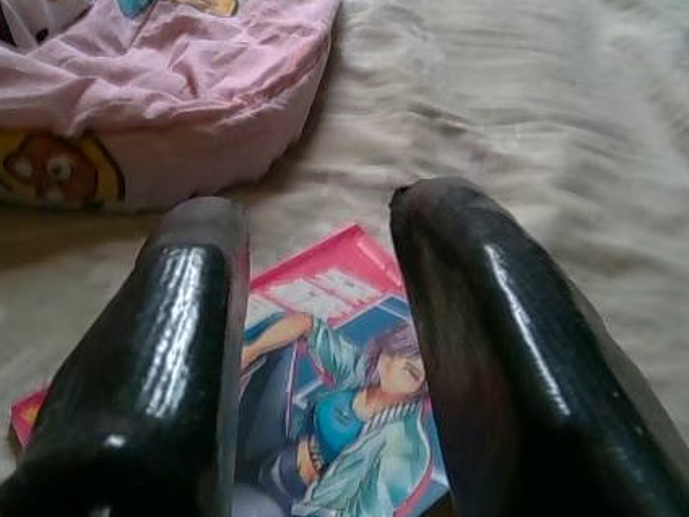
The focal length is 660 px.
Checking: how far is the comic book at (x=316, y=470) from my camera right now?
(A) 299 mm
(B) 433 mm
(A) 299 mm
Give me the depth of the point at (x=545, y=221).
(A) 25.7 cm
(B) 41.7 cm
(B) 41.7 cm
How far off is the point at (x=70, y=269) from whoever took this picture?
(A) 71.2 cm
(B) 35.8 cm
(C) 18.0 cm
(B) 35.8 cm
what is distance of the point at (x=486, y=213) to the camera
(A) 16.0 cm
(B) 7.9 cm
(B) 7.9 cm
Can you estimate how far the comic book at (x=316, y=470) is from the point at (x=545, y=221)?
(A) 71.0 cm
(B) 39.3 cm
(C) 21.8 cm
(C) 21.8 cm
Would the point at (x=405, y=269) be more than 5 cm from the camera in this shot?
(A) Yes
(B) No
(A) Yes
